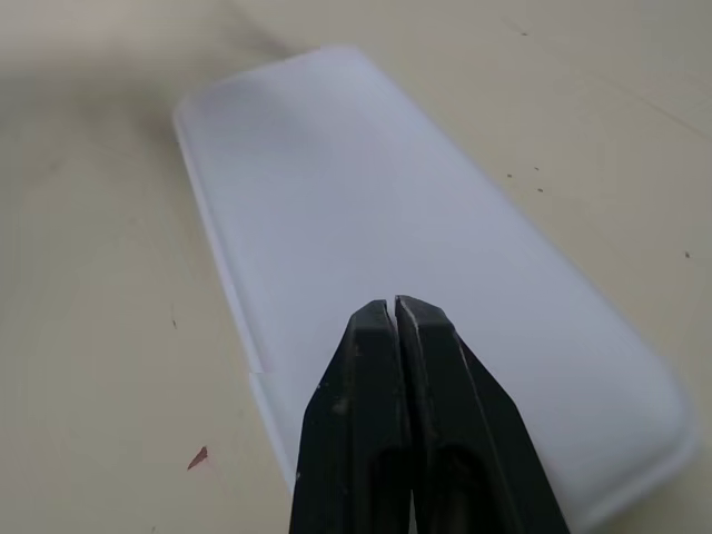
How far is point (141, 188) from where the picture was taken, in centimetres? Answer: 18.9 cm
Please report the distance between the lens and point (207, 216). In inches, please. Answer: 6.6 in
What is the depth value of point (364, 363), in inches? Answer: 2.8 in
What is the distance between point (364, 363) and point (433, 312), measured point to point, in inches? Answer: 0.8 in
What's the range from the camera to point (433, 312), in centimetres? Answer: 8.4 cm
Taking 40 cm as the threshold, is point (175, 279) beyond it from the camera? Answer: no
